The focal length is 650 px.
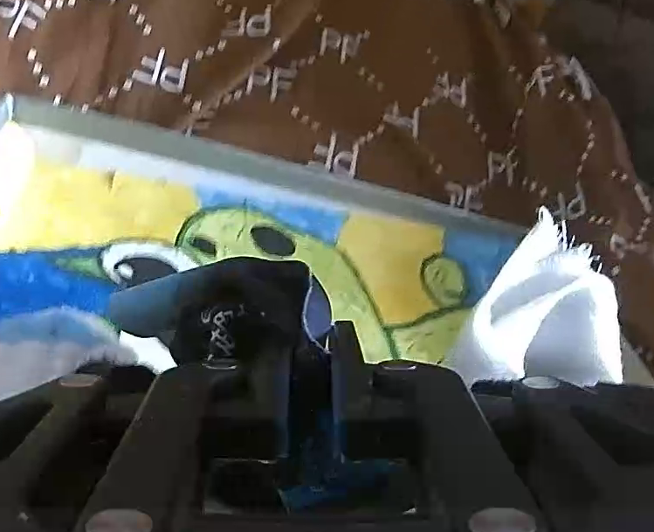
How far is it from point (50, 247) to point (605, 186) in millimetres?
361

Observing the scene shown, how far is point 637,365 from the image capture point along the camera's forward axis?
349 millimetres

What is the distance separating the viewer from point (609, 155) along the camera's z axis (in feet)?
1.53

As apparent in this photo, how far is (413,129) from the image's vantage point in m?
0.46

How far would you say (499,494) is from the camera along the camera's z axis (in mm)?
69

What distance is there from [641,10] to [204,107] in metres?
0.60

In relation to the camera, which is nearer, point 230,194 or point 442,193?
point 230,194

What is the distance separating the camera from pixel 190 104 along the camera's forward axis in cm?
38.3

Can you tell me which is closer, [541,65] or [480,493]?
[480,493]

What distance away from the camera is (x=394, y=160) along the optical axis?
17.38 inches

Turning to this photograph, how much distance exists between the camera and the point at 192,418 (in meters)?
0.09

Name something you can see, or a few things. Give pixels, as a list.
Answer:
- dark sock [236, 308]

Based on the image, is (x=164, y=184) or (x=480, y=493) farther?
(x=164, y=184)

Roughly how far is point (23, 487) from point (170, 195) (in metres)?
0.29

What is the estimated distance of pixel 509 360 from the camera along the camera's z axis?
6.81 inches

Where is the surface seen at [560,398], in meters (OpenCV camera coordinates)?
(0.037, 0.022, 0.097)

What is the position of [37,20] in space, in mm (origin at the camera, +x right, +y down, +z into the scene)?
(-170, -140, 337)

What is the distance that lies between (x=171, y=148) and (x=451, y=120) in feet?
0.78
